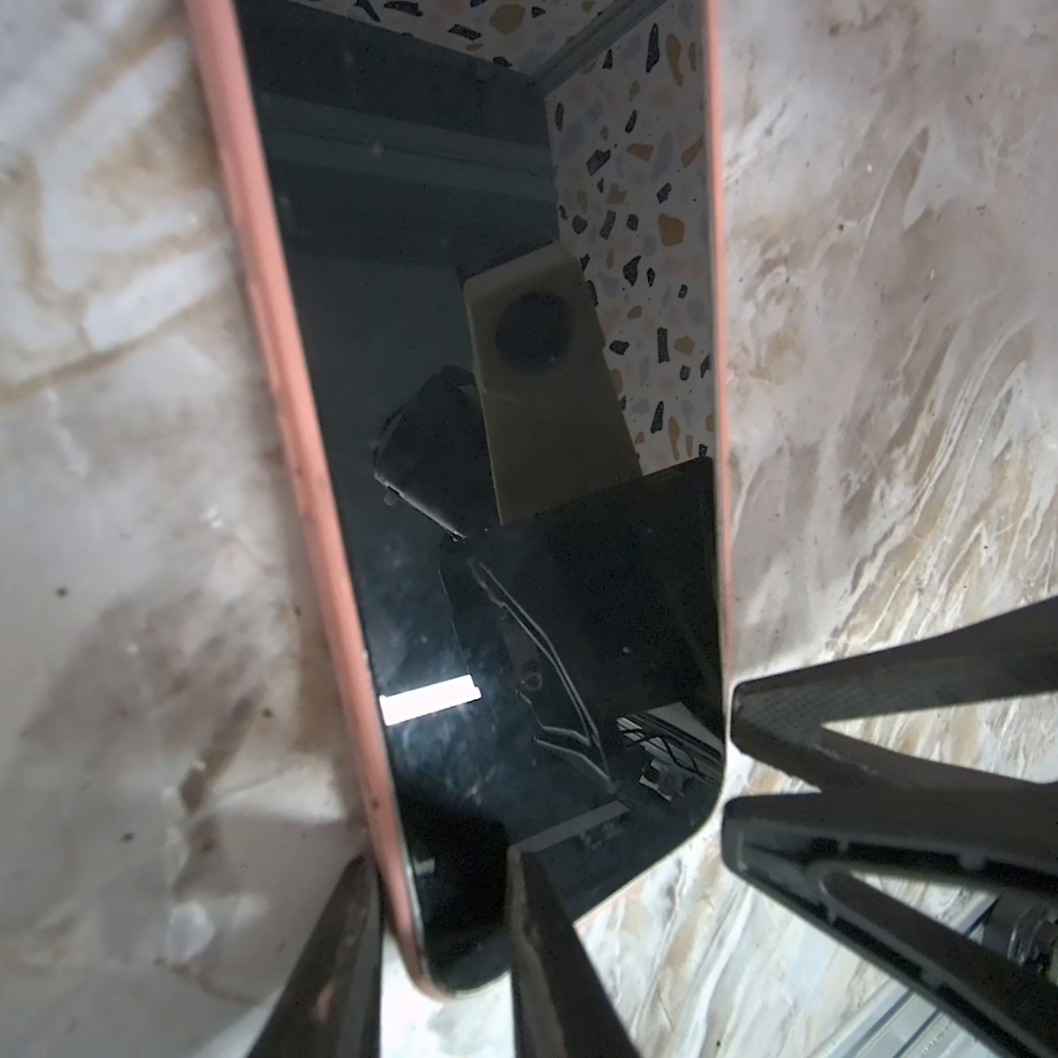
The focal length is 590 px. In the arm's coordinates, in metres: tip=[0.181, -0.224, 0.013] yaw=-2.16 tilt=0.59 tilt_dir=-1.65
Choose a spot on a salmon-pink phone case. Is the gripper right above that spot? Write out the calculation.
Salmon-pink phone case: pixel (219, 49)
Where the gripper would land: (440, 899)
Gap right in the image: about -0.025 m
Gap up in the image: about 0.105 m
Image right, in the arm's axes = (cos(yaw), sin(yaw)) = (cos(-2.16), sin(-2.16)) = (-0.556, -0.831)
Image up, in the arm's axes = (-sin(yaw), cos(yaw)) = (0.831, -0.556)
Move = gap right * image right + gap up * image up = -0.025 * (-0.556, -0.831) + 0.105 * (0.831, -0.556) = (0.101, -0.038) m
Target = tip + move = (0.181, -0.224) + (0.101, -0.038) = (0.282, -0.262) m
Length of the move = sqrt(0.101^2 + (-0.038)^2) = 0.108 m
Lined up (within 0.02 m)? 0.108 >= 0.02, so no
